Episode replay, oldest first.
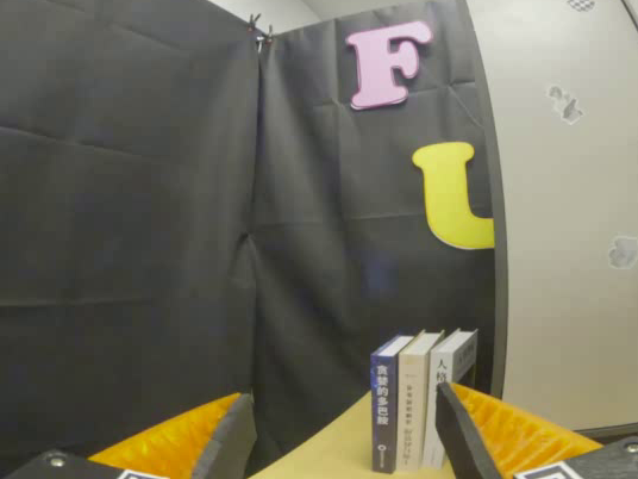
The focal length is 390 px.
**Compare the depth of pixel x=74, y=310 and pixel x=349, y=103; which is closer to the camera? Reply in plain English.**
Pixel x=74, y=310 is nearer the lens.

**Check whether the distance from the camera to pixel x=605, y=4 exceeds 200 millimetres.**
Yep.

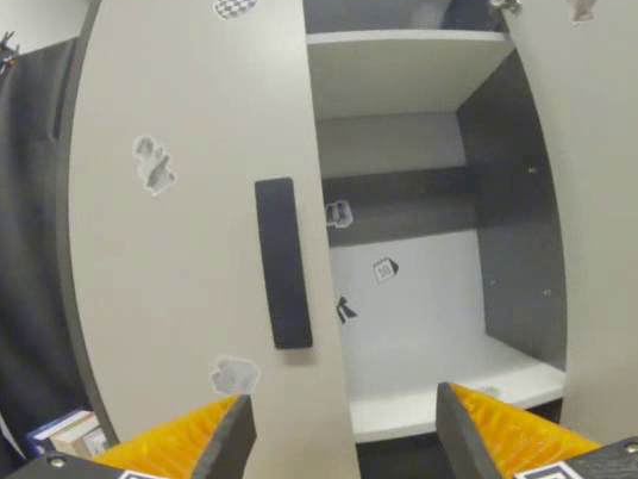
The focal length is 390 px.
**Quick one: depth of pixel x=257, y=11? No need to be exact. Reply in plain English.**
319 millimetres, roughly.

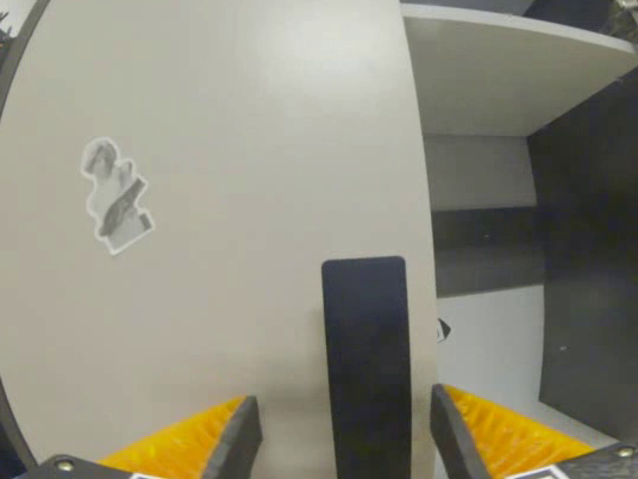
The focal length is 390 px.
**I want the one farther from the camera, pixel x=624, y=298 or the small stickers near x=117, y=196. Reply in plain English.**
Pixel x=624, y=298 is the farther one.

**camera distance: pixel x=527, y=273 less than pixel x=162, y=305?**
Nope.

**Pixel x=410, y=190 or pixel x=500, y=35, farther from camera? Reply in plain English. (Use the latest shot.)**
Pixel x=500, y=35 is deeper.

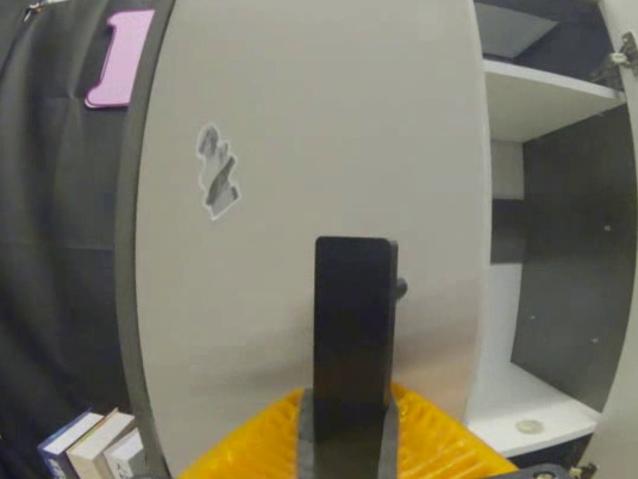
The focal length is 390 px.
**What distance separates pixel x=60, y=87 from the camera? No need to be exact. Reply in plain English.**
Its depth is about 716 millimetres.

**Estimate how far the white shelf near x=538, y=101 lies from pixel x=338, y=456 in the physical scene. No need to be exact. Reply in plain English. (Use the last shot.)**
Somewhere around 435 millimetres.

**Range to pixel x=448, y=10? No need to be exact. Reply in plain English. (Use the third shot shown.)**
206 millimetres from the camera.

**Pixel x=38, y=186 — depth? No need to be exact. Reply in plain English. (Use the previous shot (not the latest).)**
Its depth is about 163 millimetres.

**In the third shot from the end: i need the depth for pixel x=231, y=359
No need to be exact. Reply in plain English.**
309 millimetres or so.

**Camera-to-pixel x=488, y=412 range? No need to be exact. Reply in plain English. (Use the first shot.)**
The camera is 114 millimetres from pixel x=488, y=412.

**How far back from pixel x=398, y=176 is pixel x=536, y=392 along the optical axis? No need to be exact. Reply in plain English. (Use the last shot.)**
282 millimetres behind.

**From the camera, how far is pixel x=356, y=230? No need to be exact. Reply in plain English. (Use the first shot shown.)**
Roughly 1051 millimetres from the viewpoint.

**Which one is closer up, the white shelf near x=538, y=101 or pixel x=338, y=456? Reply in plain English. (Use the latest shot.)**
It's pixel x=338, y=456.

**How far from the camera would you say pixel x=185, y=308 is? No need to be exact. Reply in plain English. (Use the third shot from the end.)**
It's roughly 311 millimetres from the lens.

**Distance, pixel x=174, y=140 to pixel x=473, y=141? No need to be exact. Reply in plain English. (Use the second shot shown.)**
roughly 449 millimetres

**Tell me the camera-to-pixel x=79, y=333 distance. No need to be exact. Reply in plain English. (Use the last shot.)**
732 millimetres, roughly.

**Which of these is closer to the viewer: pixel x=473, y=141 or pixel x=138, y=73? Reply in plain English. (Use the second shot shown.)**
Pretty sure it's pixel x=138, y=73.

